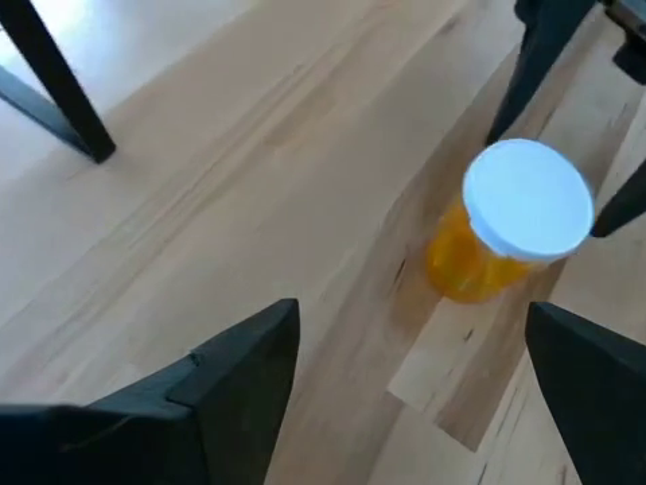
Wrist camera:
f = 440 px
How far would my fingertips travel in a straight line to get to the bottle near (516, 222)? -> 51 millimetres, roughly.
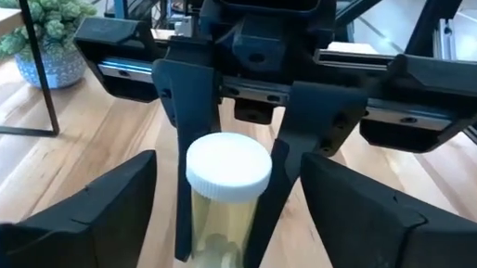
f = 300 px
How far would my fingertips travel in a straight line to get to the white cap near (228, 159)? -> 15 millimetres, roughly.
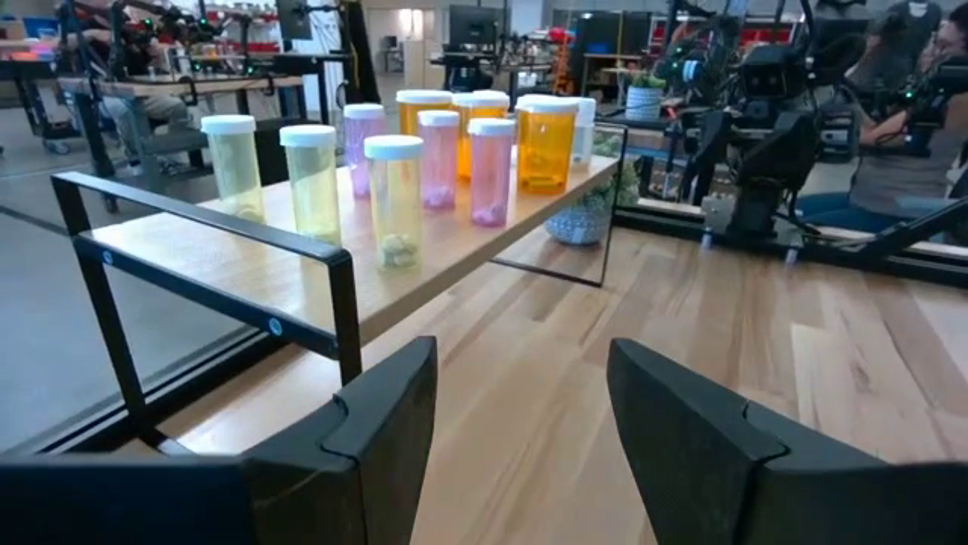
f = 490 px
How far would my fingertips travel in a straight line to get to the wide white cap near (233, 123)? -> 236 millimetres, roughly.
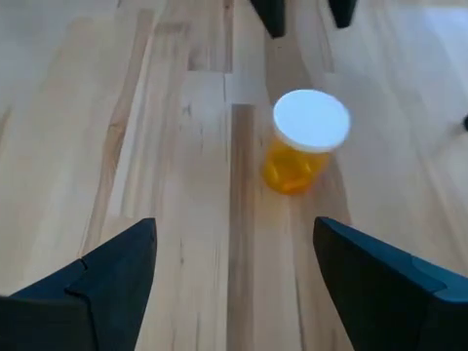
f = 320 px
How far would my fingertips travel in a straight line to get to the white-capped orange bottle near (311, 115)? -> 111 millimetres, roughly.
